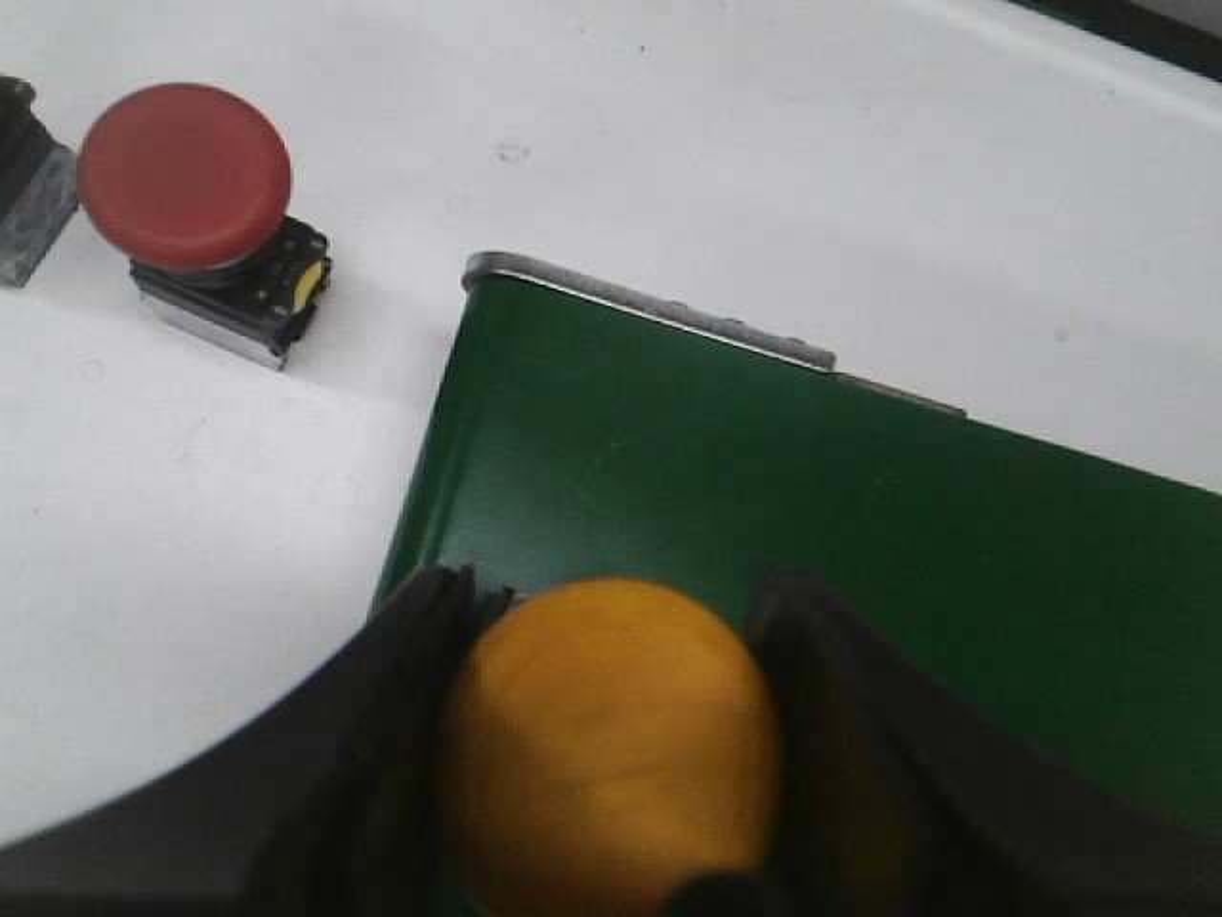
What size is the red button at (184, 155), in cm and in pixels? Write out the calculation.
Actual size ≈ 3.6 cm
Edge pixels: (184, 85), (184, 270)
Size in pixels = 270 - 85 = 185 px
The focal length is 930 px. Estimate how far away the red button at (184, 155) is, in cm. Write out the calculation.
Distance from the camera = focal length * actual size / size in pixels = 930 * 3.6 / 185 = 18.1 cm
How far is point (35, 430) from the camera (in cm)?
23.1
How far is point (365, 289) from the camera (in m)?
0.256
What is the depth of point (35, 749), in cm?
21.6
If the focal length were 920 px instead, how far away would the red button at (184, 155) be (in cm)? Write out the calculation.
Distance from the camera = focal length * actual size / size in pixels = 920 * 3.6 / 185 = 17.9 cm
